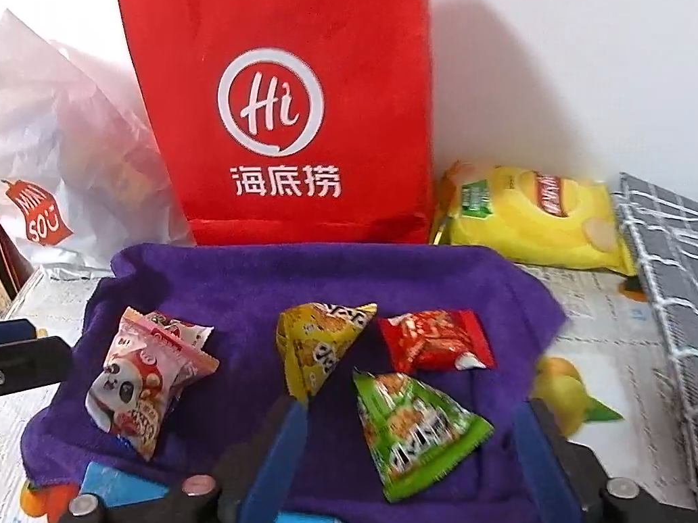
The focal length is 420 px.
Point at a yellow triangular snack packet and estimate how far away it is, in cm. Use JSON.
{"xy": [318, 343], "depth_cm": 25.1}
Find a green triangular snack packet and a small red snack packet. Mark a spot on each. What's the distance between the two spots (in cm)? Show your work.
Green triangular snack packet: at (416, 434), depth ~ 21.7 cm
Small red snack packet: at (433, 346), depth ~ 26.5 cm
Difference in the image plane ~ 4.4 cm
Depth difference = 26.5 - 21.7 = 4.8 cm
Straight-line distance = sqrt(difference in the image plane**2 + depth difference**2) = sqrt(4.4**2 + 4.8**2) = 6.5 cm
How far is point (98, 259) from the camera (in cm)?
33.4
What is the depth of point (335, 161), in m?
0.284
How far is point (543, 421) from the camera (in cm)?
9.3
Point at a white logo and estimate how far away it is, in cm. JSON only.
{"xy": [295, 96], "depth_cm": 25.0}
